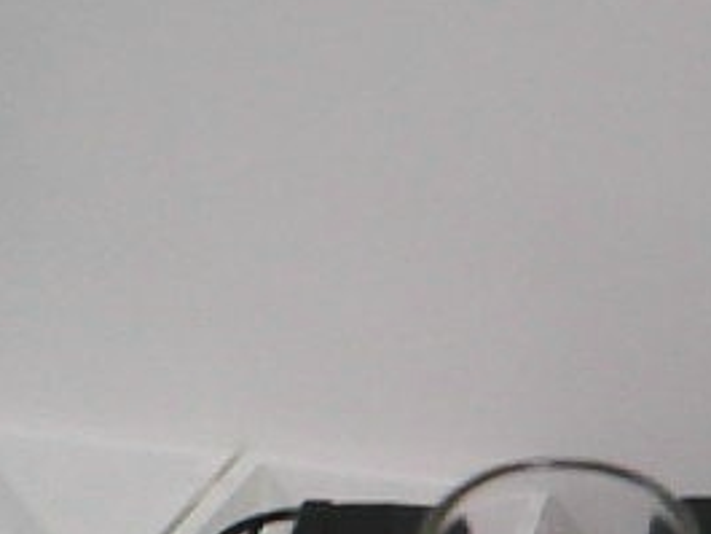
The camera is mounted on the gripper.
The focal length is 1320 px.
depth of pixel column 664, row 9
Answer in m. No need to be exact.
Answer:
0.57 m
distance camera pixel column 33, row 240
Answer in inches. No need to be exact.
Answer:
27 in
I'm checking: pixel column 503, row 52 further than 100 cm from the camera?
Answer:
nope
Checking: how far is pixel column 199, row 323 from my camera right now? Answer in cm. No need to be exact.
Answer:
68 cm
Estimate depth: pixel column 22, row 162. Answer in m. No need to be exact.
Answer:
0.69 m
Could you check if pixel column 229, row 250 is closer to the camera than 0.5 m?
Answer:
nope
